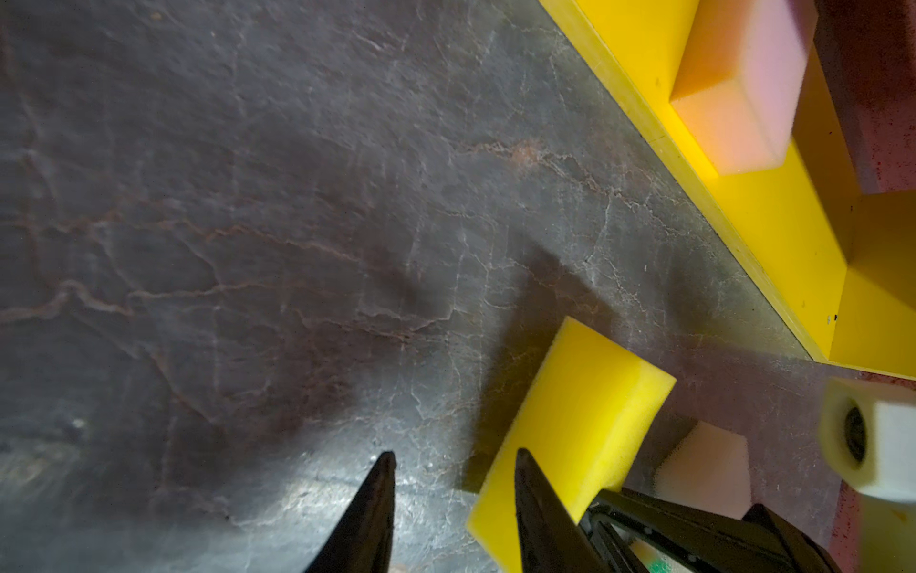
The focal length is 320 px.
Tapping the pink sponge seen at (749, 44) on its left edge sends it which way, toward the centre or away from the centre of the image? away from the centre
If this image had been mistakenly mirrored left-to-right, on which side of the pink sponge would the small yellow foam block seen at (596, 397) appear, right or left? right
